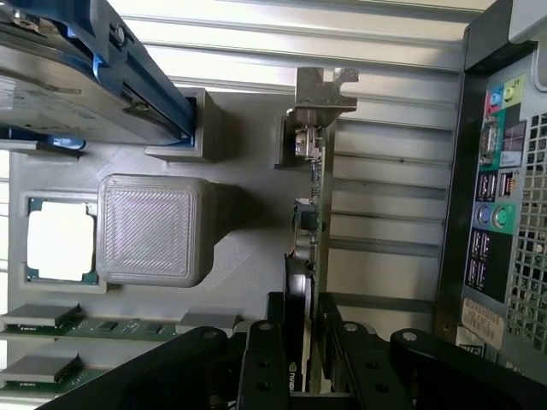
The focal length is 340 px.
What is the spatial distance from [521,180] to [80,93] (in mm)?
203

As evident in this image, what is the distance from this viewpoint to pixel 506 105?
187 mm

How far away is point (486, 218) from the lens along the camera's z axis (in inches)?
7.74

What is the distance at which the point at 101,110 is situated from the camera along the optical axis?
13.4cm

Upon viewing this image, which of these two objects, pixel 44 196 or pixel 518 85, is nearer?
pixel 518 85

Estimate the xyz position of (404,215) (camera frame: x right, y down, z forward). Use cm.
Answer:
(9.1, 0.5, 23.1)

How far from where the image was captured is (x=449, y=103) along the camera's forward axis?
0.23 metres

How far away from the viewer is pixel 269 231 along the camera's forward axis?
0.23 m

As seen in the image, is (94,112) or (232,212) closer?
(94,112)

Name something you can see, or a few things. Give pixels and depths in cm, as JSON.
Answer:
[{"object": "gpu", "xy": [307, 221], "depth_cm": 15.1}]

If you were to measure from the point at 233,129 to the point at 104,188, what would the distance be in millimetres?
150

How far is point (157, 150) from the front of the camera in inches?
7.60

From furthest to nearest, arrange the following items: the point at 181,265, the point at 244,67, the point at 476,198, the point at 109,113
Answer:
1. the point at 244,67
2. the point at 476,198
3. the point at 109,113
4. the point at 181,265

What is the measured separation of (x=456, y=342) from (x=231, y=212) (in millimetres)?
171

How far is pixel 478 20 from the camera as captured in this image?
19.8 cm

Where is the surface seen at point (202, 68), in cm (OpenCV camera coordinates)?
(-4.8, -9.6, 22.9)

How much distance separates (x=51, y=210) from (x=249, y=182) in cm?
12.9

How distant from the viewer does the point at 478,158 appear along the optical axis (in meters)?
0.21
